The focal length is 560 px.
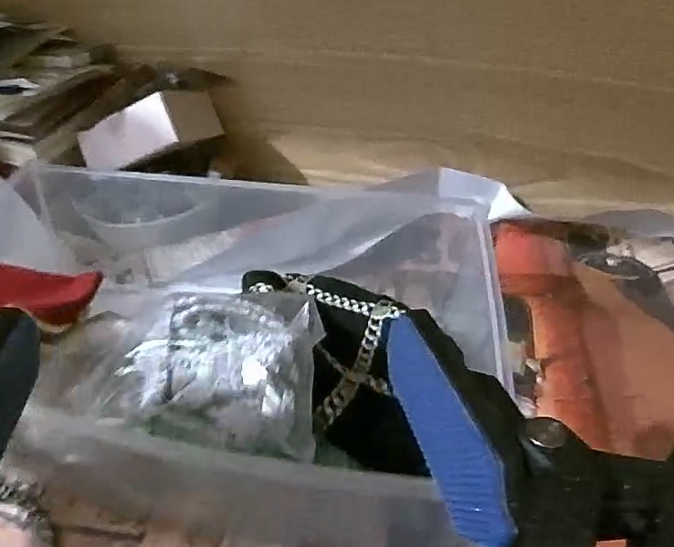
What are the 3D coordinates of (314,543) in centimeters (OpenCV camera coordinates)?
(-0.4, 10.8, 20.8)

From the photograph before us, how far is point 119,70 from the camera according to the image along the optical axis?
1.207ft

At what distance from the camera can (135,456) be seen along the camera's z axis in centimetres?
17.2

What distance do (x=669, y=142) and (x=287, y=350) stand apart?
0.295m

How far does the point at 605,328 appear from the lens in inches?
12.32

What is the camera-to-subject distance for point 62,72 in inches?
12.69

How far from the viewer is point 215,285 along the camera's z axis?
33.3cm

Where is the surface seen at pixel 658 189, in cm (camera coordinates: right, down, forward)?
(22.6, -4.6, 34.4)

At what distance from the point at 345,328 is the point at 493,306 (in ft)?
0.240

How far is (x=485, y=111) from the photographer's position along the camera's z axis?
343 millimetres

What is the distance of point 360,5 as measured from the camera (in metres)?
0.318

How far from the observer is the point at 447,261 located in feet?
1.100

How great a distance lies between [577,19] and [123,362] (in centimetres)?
30.6

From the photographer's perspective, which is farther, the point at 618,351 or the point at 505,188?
the point at 505,188

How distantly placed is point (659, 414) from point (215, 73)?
355 mm

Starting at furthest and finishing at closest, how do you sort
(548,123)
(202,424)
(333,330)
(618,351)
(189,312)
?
(548,123)
(618,351)
(333,330)
(189,312)
(202,424)

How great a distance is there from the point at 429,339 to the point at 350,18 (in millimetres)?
272

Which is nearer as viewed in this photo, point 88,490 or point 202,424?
point 202,424

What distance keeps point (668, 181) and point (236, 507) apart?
33.2 centimetres

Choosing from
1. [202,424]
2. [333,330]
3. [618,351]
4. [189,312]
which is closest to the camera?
[202,424]

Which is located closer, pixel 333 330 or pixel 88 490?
pixel 88 490

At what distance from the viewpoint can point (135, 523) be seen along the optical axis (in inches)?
8.34

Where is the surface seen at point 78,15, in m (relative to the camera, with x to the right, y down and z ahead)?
(-0.190, -0.192, 0.358)
